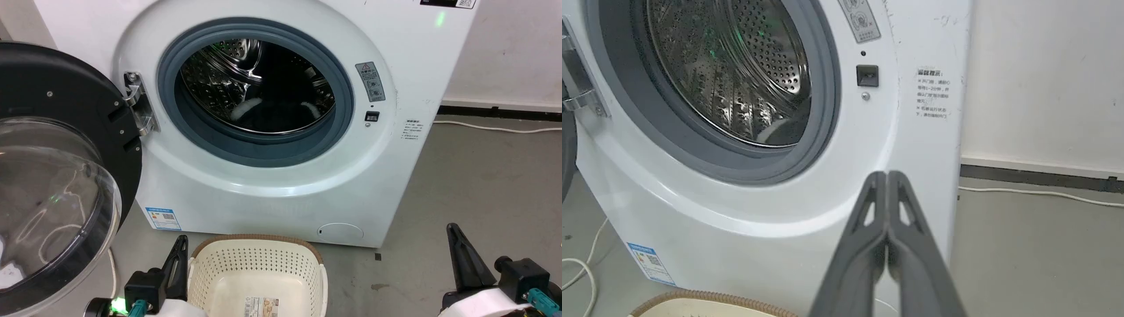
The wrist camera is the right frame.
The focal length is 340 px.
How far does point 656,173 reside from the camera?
1.823 feet

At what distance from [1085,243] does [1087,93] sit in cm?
34.5

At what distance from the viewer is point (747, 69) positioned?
0.715 m

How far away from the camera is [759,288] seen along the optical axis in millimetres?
601

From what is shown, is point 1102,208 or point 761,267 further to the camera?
point 1102,208

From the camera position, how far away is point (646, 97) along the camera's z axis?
50.8cm

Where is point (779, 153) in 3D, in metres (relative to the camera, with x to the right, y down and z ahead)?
(-0.095, -0.008, 0.518)

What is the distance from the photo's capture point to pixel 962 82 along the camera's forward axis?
29.0cm

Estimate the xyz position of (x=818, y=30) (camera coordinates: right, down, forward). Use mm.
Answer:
(-24, -125, 334)

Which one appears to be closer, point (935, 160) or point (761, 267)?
point (935, 160)

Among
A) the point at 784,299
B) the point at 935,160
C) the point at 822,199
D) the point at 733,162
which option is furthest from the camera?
the point at 784,299

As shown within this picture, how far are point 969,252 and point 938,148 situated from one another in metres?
0.490

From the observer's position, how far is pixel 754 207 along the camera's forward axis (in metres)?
0.515

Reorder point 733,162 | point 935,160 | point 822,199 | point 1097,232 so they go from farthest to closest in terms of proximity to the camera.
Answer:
point 1097,232 → point 733,162 → point 822,199 → point 935,160

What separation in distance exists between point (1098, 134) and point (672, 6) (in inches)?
36.44

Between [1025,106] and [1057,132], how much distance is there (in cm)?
10.9

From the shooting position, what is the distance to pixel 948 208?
1.200 feet

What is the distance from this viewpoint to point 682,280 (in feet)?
2.253

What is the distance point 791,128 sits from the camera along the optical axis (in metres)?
0.620

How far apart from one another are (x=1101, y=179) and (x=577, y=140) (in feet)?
3.558

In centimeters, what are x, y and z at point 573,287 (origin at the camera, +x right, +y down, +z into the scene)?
(-60.4, 28.8, 79.1)

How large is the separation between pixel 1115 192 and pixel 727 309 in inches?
36.74

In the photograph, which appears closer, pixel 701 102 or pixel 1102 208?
pixel 701 102
